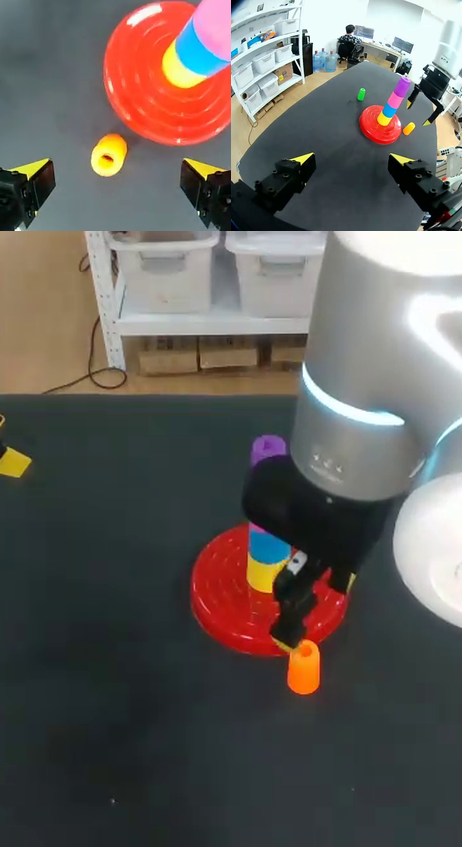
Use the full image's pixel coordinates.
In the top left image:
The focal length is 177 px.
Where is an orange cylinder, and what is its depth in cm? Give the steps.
Location: (109, 155)
Endpoints: (93, 150), (124, 160)
Apparent size = sqrt((124 - 93)^2 + (160 - 150)^2) = 33 px
Actual size ≈ 2.8 cm
Depth = focal length * actual size / apparent size = 177 * 2.8 / 33 = 15.0 cm
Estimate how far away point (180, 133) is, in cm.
17.1
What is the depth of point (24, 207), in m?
0.06
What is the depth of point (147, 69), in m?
0.17
